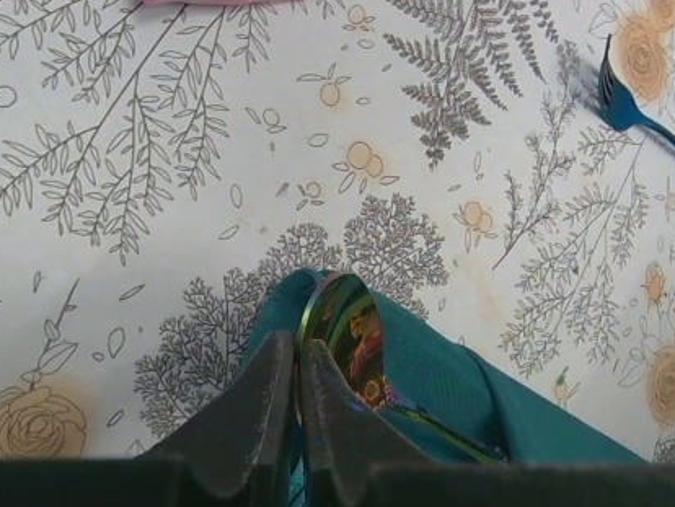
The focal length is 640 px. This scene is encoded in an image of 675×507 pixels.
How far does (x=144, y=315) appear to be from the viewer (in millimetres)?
187

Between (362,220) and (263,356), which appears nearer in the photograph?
(263,356)

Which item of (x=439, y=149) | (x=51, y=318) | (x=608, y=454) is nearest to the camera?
(x=51, y=318)

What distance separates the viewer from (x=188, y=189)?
19.8 cm

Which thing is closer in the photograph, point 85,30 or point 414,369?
point 85,30

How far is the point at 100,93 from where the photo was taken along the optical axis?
7.25 inches

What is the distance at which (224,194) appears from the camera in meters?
0.204

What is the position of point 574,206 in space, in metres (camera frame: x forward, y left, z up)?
(0.304, -0.110, 0.022)

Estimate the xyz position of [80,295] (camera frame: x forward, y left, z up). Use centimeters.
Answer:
(17.8, 7.3, -1.2)

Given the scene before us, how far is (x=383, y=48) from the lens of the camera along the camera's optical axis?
0.245 m

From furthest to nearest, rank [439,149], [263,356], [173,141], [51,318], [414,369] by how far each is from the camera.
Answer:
1. [439,149]
2. [414,369]
3. [173,141]
4. [51,318]
5. [263,356]

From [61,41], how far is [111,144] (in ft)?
0.103

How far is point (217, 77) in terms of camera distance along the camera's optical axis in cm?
20.5

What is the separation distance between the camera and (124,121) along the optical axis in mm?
188

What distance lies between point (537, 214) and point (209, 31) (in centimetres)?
16.3

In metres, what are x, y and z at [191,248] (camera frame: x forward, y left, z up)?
(0.197, 0.045, 0.001)

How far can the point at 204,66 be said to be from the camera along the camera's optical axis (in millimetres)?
203

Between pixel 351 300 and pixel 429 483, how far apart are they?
0.133m

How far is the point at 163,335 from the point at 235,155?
6.2 centimetres

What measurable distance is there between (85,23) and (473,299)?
0.174 meters

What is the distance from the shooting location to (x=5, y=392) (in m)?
0.165

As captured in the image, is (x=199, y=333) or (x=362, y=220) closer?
(x=199, y=333)

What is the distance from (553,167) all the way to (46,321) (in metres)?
0.225
